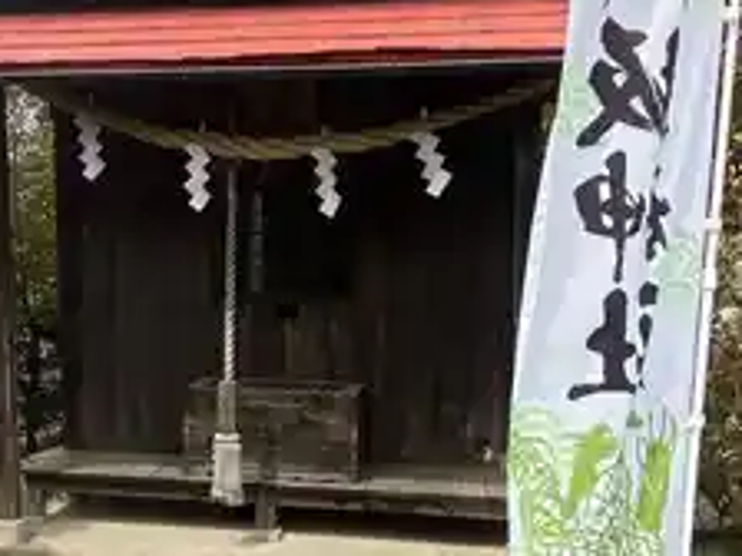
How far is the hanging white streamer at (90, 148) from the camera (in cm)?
734.0
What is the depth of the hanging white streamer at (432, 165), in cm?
665.4
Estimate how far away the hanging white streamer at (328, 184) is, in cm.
681.2
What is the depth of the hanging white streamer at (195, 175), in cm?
693.0
